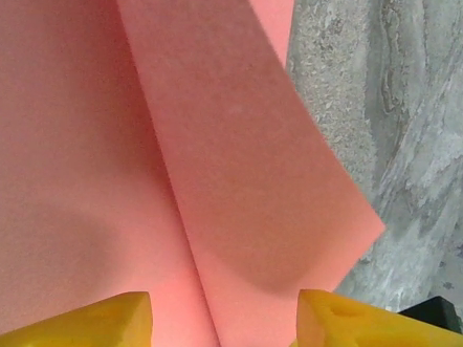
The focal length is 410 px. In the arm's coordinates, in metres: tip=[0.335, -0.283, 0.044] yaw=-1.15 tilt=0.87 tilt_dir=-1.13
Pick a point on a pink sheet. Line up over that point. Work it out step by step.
Pink sheet: at (9, 52)
Going straight down, the gripper lands at: (146, 264)
Gap right in the picture: about -0.024 m
Gap up in the picture: about 0.059 m
Picture right, in the arm's axes = (cos(yaw), sin(yaw)) = (cos(-1.15), sin(-1.15)) = (0.408, -0.913)
Picture up, in the arm's axes = (-sin(yaw), cos(yaw)) = (0.913, 0.408)
Move = gap right * picture right + gap up * picture up = -0.024 * (0.408, -0.913) + 0.059 * (0.913, 0.408) = (0.044, 0.046) m
Target = tip + move = (0.335, -0.283) + (0.044, 0.046) = (0.379, -0.237) m
Distance to move = sqrt(0.044^2 + 0.046^2) = 0.064 m
Already lined up (within 0.02 m)? 0.064 >= 0.02, so no
